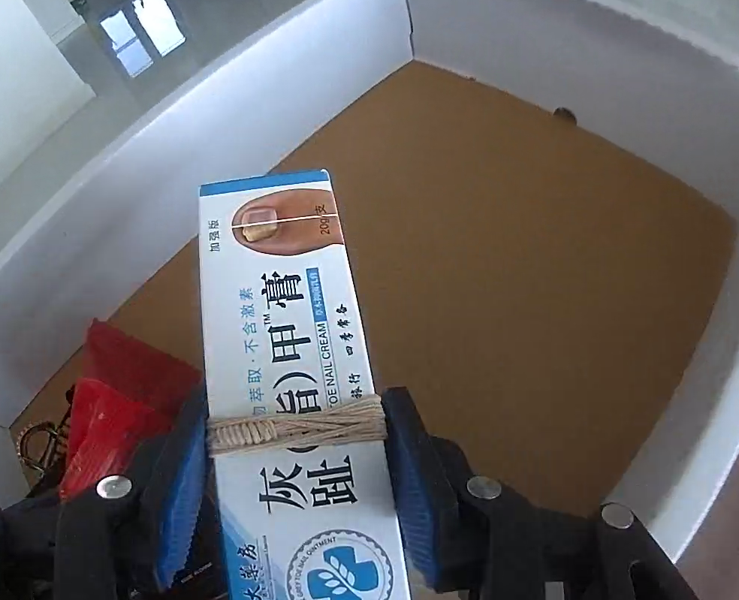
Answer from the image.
The point at (373, 46) and the blue-and-white nail cream box at (295, 366) are 11.1 inches apart.
The point at (142, 76) and the point at (429, 94) are 68.4 inches apart.
The point at (12, 97) and the point at (28, 183) are 13.8 inches apart.
The point at (637, 112) and the point at (619, 282) are 4.8 inches apart.
The z-distance from the camera to the point at (373, 46) is 11.9 inches.
Relative to the camera, the point at (28, 183) sits at a depth of 53.3 inches.
